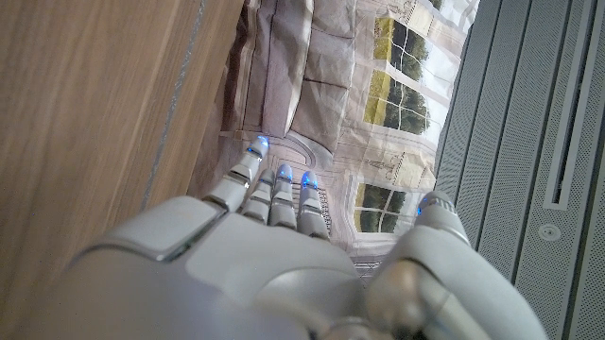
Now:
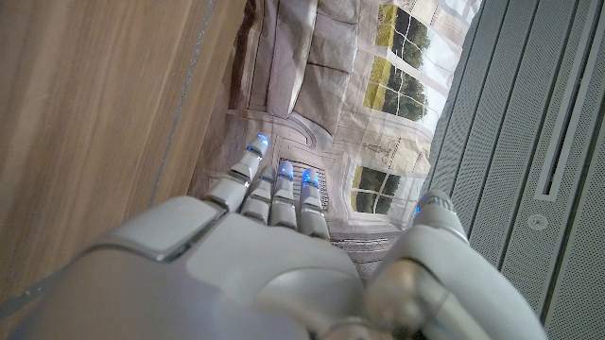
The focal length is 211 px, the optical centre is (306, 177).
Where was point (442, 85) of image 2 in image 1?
[443, 96]
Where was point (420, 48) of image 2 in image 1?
[418, 60]
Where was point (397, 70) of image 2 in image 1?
[397, 83]
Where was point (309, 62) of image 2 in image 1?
[305, 79]
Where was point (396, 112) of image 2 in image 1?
[398, 127]
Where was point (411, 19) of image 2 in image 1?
[408, 31]
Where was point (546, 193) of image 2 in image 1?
[556, 201]
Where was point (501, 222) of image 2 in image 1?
[510, 233]
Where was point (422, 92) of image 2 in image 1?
[423, 104]
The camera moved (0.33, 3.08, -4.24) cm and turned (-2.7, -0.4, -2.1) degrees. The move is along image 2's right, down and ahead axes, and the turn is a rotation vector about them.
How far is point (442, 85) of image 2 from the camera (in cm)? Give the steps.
Match in image 1: (443, 96)
Lens distortion: small, but non-square pixels can throw off triangulation
Depth ≈ 83.8 cm
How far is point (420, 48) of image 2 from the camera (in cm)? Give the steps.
Match in image 1: (418, 60)
Lens distortion: small, but non-square pixels can throw off triangulation
Depth ≈ 77.1 cm
